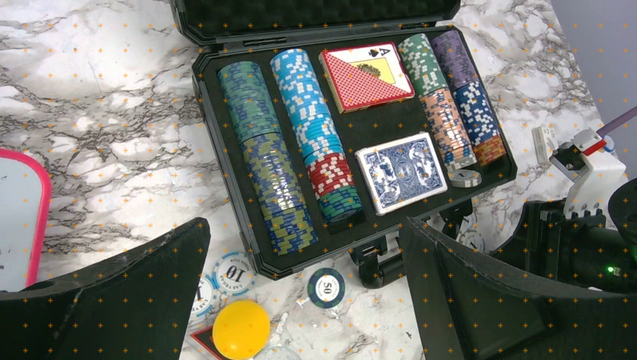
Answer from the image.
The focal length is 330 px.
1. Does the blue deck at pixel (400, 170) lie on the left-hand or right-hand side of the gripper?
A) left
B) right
B)
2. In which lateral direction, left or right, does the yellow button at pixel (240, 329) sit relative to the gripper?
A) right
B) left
B)
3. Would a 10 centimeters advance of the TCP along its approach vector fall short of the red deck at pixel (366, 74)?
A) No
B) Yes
B)
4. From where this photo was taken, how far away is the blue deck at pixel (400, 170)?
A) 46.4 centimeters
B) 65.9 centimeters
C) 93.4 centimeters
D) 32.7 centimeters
D)
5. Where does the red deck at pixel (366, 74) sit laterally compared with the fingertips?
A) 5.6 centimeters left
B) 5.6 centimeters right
B)
